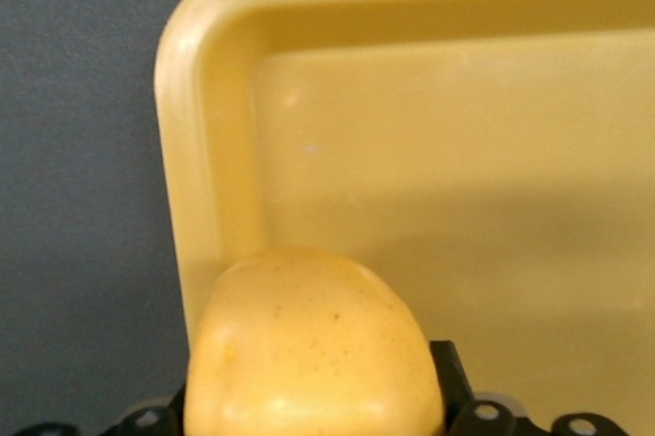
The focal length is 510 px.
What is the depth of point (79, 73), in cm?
17.6
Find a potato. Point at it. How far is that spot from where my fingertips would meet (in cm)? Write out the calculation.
Where the fingertips would meet: at (334, 388), depth ≈ 16.4 cm
Potato: at (314, 403), depth ≈ 10.2 cm
Forward = object depth - fingertip depth = 10.2 - 16.4 = -6.2 cm
Right of the fingertips ≈ 0.0 cm
Down from the fingertips ≈ -2.1 cm
Straight-line distance = √(forward² + right² + down²) = √((-6.2)² + 0.0² + (-2.1)²) = 6.5 cm
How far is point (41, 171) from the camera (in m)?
0.18
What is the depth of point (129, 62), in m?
0.18
